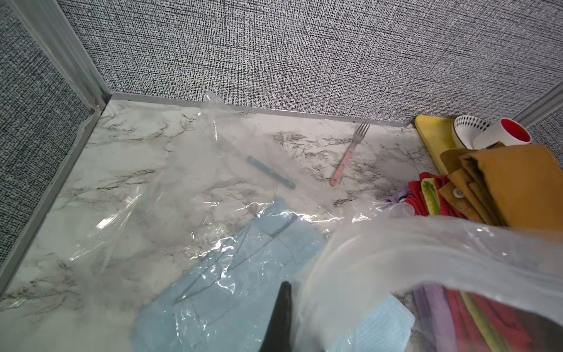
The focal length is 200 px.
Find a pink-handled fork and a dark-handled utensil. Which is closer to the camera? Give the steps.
Pink-handled fork: at (350, 155), depth ≈ 46.4 cm
Dark-handled utensil: at (271, 172), depth ≈ 40.0 cm
Comparison: 40.0 < 46.4
Closer to the camera: dark-handled utensil
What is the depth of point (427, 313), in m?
0.29
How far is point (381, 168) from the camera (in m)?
0.47
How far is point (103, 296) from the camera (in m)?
0.26
